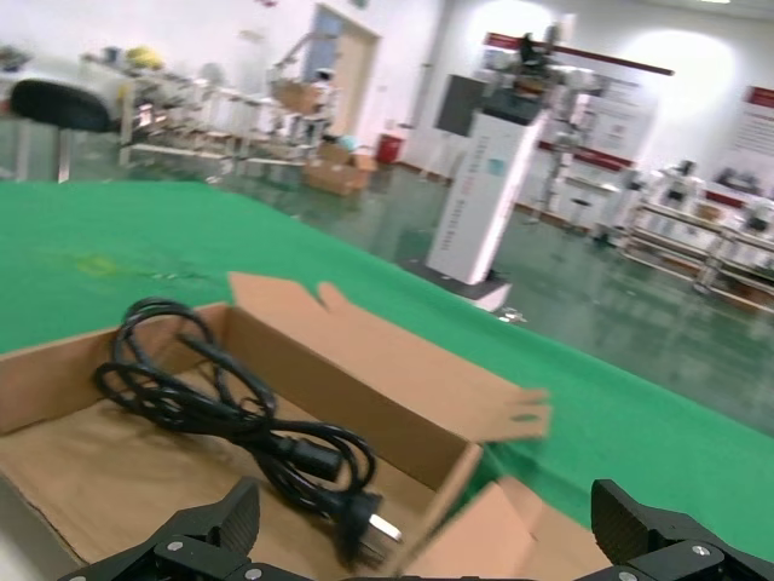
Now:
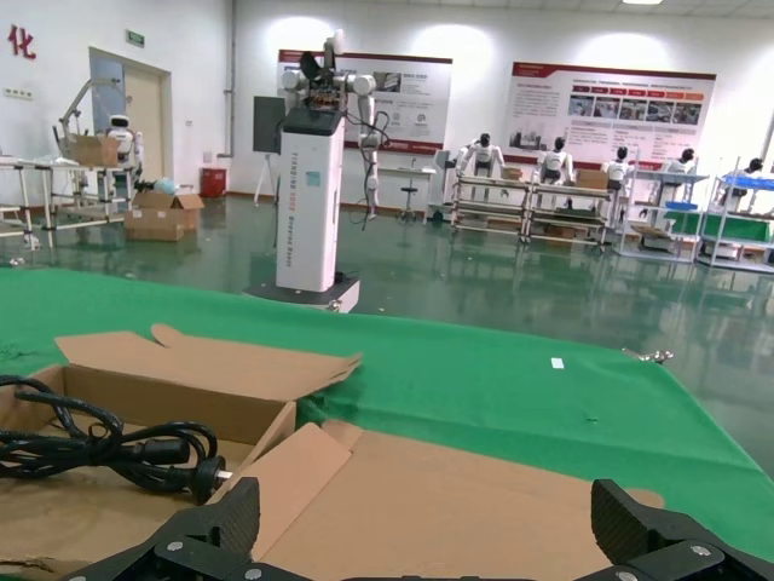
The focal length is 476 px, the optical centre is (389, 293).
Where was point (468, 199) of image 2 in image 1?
[646, 228]
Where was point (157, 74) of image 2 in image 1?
[370, 37]
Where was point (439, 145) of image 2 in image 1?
[629, 163]
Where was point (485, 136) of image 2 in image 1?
[689, 164]
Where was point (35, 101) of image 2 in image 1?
[261, 44]
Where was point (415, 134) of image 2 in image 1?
[605, 146]
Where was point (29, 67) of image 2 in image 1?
[266, 13]
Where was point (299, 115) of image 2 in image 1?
[499, 98]
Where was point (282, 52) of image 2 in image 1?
[489, 35]
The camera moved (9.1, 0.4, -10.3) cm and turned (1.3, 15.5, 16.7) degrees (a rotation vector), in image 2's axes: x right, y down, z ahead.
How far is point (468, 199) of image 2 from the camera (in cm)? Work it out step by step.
In image 1: (646, 228)
Lens distortion: small
With the camera's turn undone = (646, 228) rotated by (-1.3, -15.5, -16.7) degrees = (474, 198)
Disparity in x = 474 - 468 = 6 px, too small to triangulate
Depth by eye ~ 619.4 cm
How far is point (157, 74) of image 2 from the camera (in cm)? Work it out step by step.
In image 1: (370, 37)
Lens distortion: small
With the camera's turn undone = (370, 37) rotated by (-1.3, -15.5, -16.7) degrees = (161, 70)
Disparity in x = 161 - 157 = 4 px, too small to triangulate
Depth by eye ~ 583.4 cm
